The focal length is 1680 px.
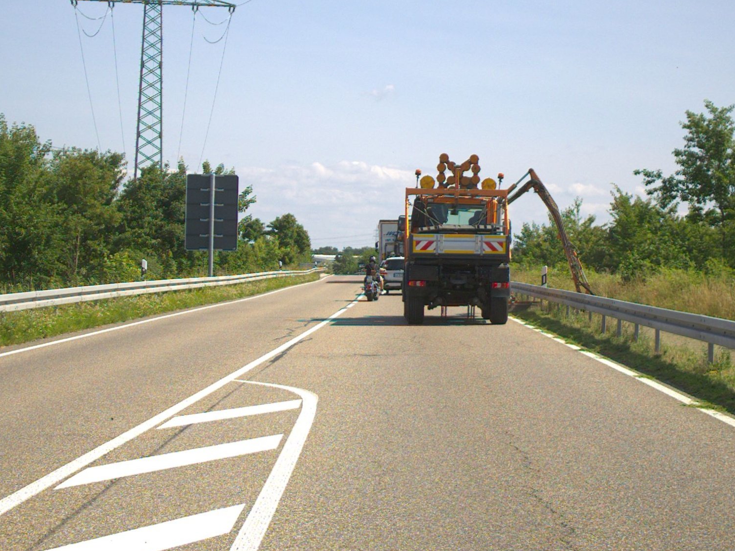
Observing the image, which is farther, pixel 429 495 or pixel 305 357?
pixel 305 357

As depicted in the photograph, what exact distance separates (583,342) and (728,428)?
13.6m

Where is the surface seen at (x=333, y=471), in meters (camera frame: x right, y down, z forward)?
(-0.24, 1.36, 11.74)

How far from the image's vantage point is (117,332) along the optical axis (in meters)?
30.5

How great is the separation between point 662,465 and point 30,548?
5233 millimetres

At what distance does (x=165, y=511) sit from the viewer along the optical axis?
979 cm

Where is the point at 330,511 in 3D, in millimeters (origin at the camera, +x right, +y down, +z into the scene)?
(-216, 1384, 9901)

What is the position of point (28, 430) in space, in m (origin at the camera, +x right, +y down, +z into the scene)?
(-2.85, 1.29, 14.06)

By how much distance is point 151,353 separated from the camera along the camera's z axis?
24805 millimetres

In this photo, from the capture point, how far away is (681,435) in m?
14.1

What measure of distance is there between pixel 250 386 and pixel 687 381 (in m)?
5.10

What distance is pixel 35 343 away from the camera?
27009 mm

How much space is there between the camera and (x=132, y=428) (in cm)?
1433

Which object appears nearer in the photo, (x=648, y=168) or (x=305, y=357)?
(x=305, y=357)

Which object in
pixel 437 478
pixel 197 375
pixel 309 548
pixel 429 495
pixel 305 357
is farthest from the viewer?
pixel 305 357

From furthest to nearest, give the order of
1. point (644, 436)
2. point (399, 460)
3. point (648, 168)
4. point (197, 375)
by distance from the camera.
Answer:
1. point (648, 168)
2. point (197, 375)
3. point (644, 436)
4. point (399, 460)

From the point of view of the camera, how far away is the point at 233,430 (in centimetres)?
1434

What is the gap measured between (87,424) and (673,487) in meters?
5.86

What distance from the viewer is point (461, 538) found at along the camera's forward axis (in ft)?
29.6

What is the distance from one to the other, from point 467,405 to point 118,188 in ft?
181

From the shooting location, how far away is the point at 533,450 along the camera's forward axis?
1301 centimetres

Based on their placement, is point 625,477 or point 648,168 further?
point 648,168

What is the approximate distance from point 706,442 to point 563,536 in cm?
487
